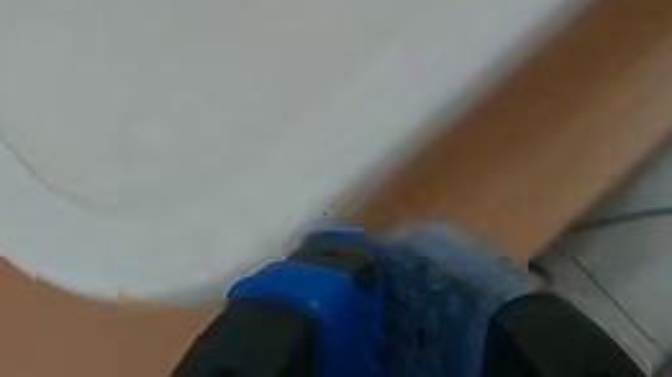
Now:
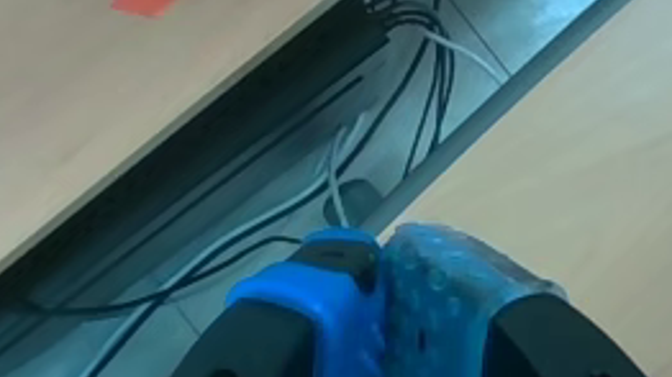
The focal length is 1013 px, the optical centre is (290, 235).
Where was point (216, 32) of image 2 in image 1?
hidden
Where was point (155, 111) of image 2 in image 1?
out of view
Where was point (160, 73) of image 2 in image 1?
out of view
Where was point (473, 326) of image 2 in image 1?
on the gripper
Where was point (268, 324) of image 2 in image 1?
on the gripper
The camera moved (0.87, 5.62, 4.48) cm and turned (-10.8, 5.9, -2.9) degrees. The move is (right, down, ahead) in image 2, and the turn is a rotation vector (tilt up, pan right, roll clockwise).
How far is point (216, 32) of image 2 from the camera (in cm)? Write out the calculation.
Same point in image 1: hidden, so can't triangulate
Depth by eye: about 41.4 cm
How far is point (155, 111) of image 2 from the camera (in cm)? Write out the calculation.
Same point in image 1: out of view, so can't triangulate
Depth by eye: about 41.9 cm
